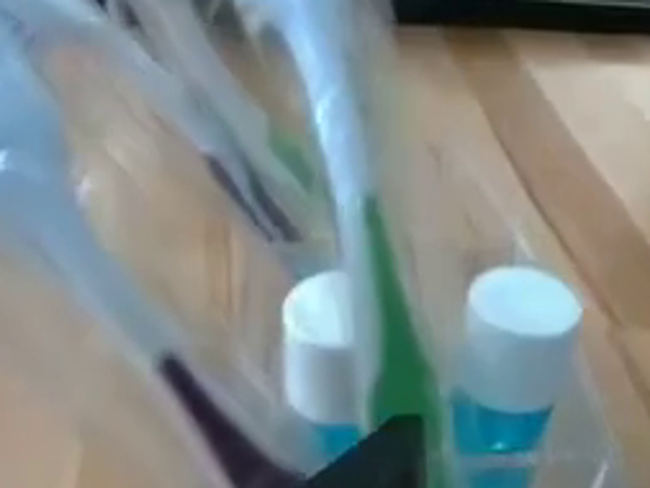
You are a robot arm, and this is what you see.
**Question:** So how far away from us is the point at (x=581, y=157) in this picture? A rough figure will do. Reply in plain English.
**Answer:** About 413mm.

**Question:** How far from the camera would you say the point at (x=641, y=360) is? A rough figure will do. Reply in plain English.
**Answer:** Approximately 286mm.

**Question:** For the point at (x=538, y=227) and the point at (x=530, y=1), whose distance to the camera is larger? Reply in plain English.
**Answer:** The farther one is the point at (x=530, y=1).

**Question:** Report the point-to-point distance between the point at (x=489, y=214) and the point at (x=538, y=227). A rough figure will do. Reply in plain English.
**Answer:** roughly 23mm

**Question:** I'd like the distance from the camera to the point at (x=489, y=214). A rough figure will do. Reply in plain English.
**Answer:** About 365mm.

